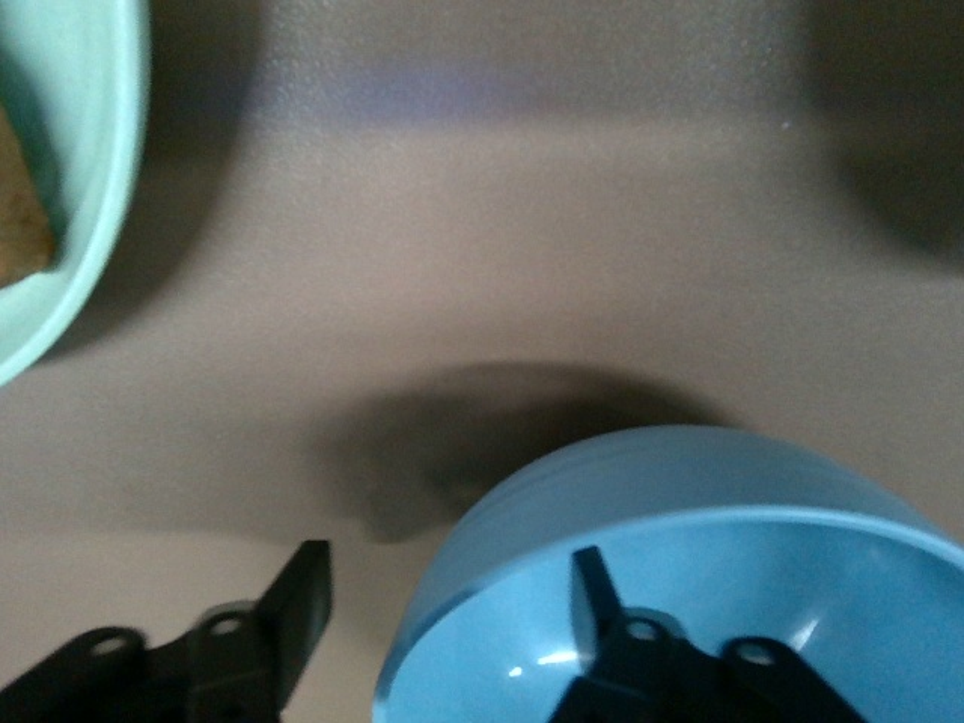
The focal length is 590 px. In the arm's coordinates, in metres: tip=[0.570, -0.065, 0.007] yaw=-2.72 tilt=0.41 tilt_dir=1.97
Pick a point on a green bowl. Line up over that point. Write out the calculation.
Green bowl: at (76, 59)
Going straight down, the gripper lands at: (450, 588)
Error right in the picture ≈ -0.058 m
Error up in the picture ≈ 0.134 m
Picture right, in the arm's axes = (cos(yaw), sin(yaw)) = (cos(-2.72), sin(-2.72)) = (-0.912, -0.409)
Picture up, in the arm's axes = (-sin(yaw), cos(yaw)) = (0.409, -0.912)
Move = error right × picture right + error up × picture up = -0.058 × (-0.912, -0.409) + 0.134 × (0.409, -0.912) = (0.108, -0.098) m
Target = tip + move = (0.570, -0.065) + (0.108, -0.098) = (0.678, -0.163) m
Length of the move = √(0.108² + (-0.098)²) = 0.146 m
Already lined up (within 0.02 m)? 0.146 ≥ 0.02, so no
